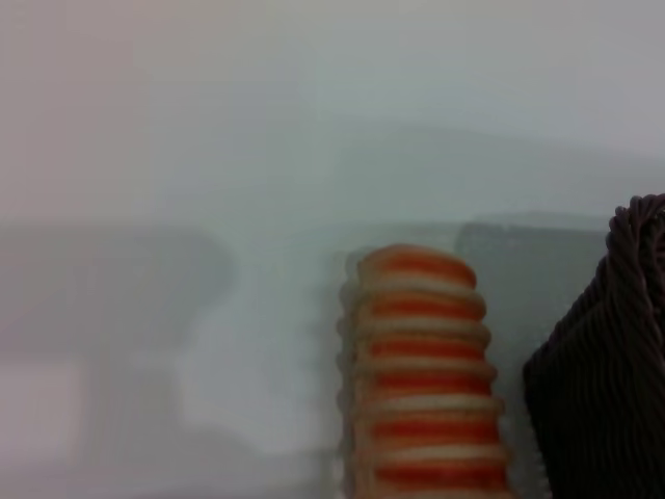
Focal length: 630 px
Of the spot at (592, 82) and the spot at (408, 307), the more distant from the viewpoint is the spot at (592, 82).
In this image, the depth of the spot at (583, 400) is roughly 0.248 metres.
Between the spot at (200, 32) and the spot at (233, 427), the object deeper in the scene is the spot at (200, 32).
Ranking the bread located at (422, 373) and the spot at (522, 355) by depth, the farther comes out as the spot at (522, 355).
As the crow flies, the spot at (233, 427) to the spot at (522, 355) is 0.145 metres.
In this image, the depth of the basket located at (609, 365) is roughly 0.233 metres.
The camera is separated from the spot at (300, 192) by 0.302 metres.
